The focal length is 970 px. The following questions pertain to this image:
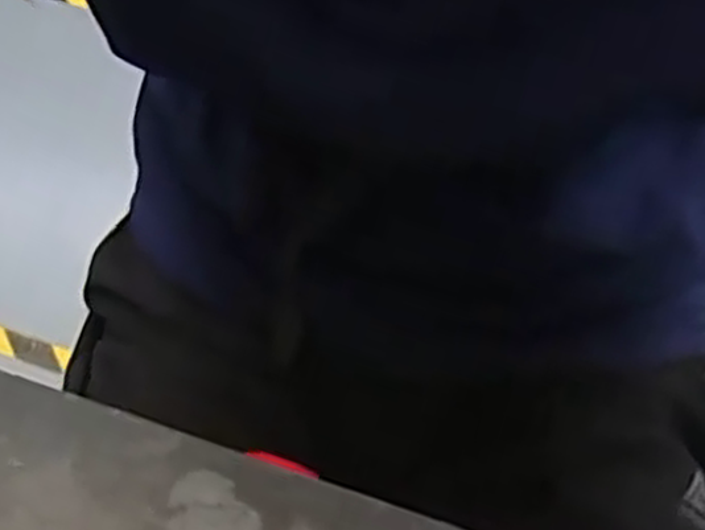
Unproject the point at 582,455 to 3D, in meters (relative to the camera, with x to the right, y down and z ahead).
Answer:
(0.112, 0.093, 0.482)

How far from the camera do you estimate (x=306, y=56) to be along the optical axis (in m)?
0.387

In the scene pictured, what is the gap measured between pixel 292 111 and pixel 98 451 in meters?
0.182

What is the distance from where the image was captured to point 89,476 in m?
0.317

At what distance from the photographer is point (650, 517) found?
0.482 meters

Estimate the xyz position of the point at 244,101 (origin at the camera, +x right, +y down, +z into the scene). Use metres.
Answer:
(-0.050, -0.075, 0.446)

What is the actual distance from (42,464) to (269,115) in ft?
0.658

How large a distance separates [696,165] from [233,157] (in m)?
0.224

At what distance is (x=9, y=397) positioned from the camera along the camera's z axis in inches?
12.99

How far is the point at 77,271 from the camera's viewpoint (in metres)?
0.563

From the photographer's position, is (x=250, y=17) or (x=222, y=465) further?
(x=250, y=17)

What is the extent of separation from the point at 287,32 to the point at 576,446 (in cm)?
24.7

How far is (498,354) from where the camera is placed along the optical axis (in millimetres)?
481

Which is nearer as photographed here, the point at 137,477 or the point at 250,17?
the point at 137,477

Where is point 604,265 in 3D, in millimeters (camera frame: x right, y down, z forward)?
(120, 1, 483)

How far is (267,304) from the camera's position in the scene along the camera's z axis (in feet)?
1.602

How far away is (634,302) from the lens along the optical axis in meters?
0.486

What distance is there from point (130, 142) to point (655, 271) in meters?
0.307

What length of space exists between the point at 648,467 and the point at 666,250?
0.346ft

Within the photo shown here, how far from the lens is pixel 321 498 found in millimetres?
314
